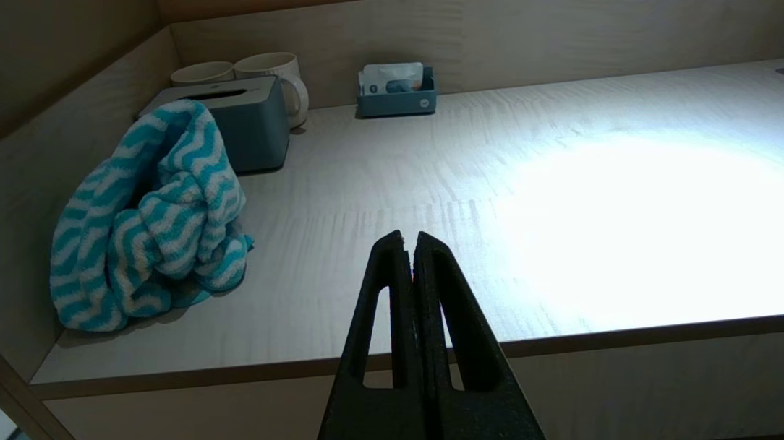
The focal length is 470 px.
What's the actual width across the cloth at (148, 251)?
6.0 in

